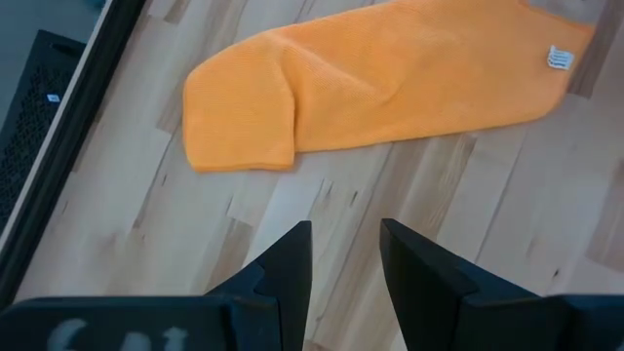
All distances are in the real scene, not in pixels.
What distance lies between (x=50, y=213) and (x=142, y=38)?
0.738 ft

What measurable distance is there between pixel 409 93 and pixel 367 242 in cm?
16.2

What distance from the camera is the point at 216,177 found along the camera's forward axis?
345 millimetres

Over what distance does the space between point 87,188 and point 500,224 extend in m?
0.451

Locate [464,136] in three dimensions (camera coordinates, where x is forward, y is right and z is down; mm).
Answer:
(327, 156, -44)

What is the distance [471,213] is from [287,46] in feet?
0.841

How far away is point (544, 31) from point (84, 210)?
0.535 metres

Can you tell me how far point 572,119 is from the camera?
318mm

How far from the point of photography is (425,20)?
1.081ft

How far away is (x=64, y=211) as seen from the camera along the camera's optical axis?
35.6cm

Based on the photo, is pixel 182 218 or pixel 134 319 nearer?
pixel 134 319

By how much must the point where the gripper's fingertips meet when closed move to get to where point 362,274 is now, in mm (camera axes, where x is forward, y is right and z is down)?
(218, 39, 80)

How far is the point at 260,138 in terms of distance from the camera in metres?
0.334

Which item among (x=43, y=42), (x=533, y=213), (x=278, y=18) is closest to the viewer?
(x=533, y=213)

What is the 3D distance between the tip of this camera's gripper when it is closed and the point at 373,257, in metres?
0.232

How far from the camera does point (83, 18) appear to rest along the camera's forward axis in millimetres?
673

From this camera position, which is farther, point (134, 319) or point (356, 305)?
point (356, 305)

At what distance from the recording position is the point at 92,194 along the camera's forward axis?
0.355 meters

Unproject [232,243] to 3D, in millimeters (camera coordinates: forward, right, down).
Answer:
(340, -89, 69)

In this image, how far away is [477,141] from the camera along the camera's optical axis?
325 millimetres

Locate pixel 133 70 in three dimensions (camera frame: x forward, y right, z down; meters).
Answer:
(0.359, -0.208, -0.124)

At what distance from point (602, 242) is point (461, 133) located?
0.568 feet

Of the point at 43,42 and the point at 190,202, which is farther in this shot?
the point at 43,42

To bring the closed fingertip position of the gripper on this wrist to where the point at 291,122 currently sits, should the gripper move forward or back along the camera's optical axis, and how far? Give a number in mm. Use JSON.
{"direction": "forward", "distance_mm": 218}

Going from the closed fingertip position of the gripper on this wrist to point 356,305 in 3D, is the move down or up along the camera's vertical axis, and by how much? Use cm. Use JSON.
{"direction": "down", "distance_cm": 11.2}

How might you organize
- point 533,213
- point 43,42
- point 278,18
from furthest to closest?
point 43,42 > point 278,18 > point 533,213

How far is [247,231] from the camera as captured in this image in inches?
13.36
